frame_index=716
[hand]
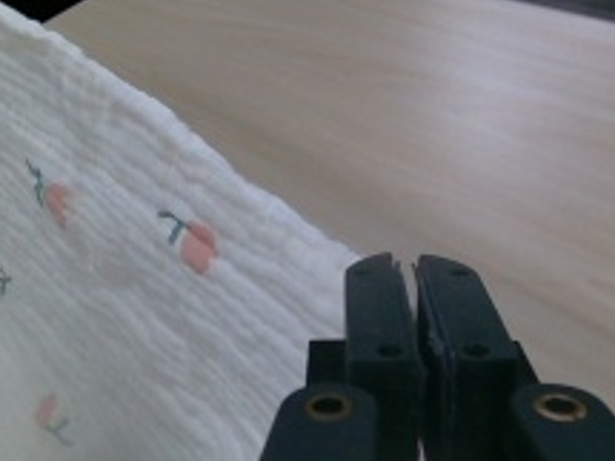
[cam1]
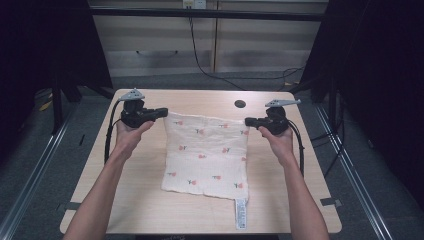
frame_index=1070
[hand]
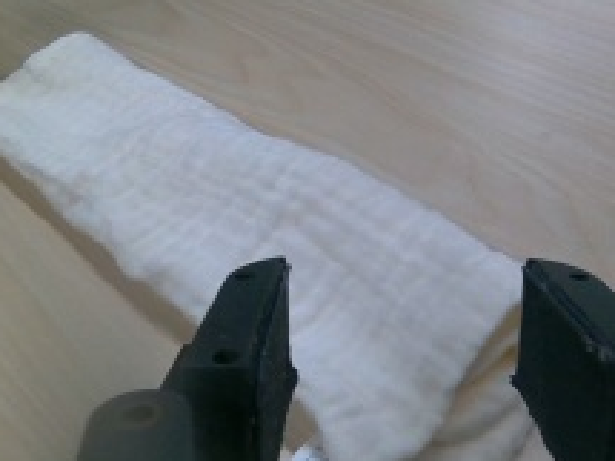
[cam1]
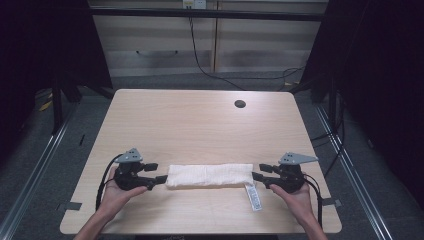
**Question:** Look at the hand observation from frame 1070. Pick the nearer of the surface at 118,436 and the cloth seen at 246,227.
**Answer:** I'd say the surface at 118,436.

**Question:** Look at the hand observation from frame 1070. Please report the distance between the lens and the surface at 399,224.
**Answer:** 18.0 cm.

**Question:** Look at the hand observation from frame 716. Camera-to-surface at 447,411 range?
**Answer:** Looks like 7.5 cm.

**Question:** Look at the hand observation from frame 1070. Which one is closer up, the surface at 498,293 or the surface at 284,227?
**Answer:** Should be the surface at 498,293.

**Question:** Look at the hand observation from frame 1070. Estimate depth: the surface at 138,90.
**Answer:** Close to 27.8 cm.

